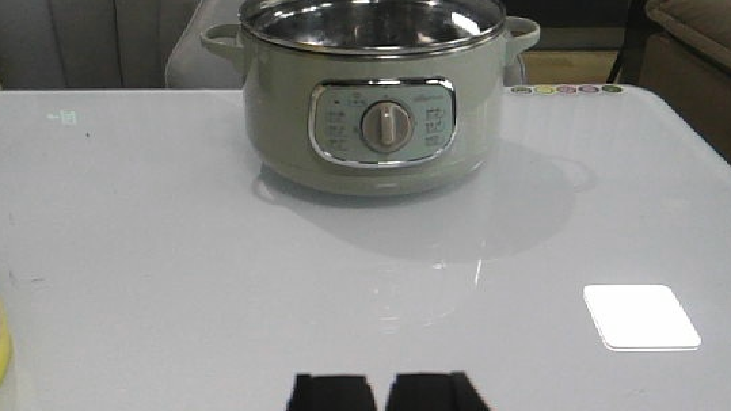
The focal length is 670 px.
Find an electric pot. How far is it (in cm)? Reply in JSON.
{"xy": [373, 65], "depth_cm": 51.2}
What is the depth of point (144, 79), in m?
1.451
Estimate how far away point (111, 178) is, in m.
0.637
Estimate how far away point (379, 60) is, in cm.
51.0
